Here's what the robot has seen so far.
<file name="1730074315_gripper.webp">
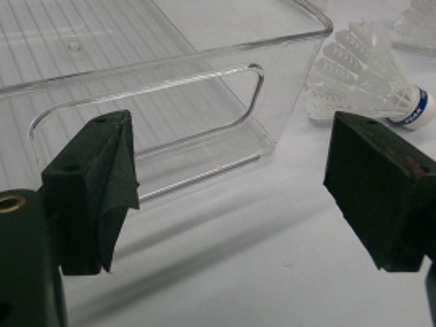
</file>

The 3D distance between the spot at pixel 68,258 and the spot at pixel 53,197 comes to 1.6 cm.
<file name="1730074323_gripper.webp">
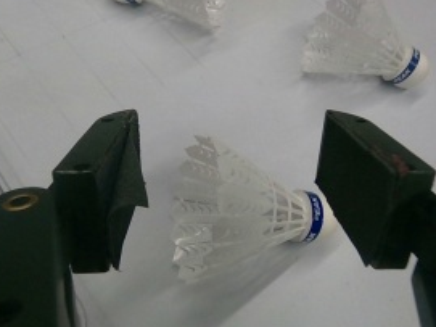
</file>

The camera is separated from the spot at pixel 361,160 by 9.1 cm.
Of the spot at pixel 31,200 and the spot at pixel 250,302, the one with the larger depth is the spot at pixel 250,302.
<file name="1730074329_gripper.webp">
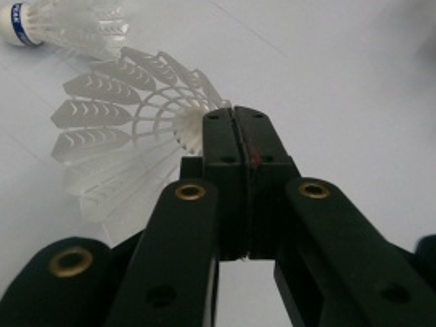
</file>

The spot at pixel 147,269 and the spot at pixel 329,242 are 3.3 cm apart.
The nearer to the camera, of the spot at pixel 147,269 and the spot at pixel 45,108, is the spot at pixel 147,269.
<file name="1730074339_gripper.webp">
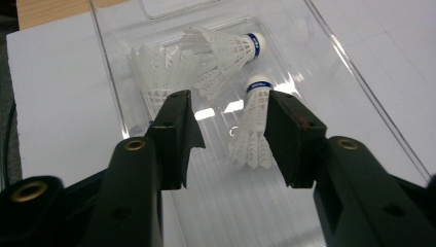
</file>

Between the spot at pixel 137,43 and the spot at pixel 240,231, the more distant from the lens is the spot at pixel 137,43.
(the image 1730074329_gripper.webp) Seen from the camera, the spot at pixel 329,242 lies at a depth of 6.4 cm.
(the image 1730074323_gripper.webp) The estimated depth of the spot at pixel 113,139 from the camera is 9.2 cm.
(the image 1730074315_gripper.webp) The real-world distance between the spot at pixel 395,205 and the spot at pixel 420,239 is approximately 1.0 cm.
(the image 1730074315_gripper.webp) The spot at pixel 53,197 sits 7.6 cm from the camera.
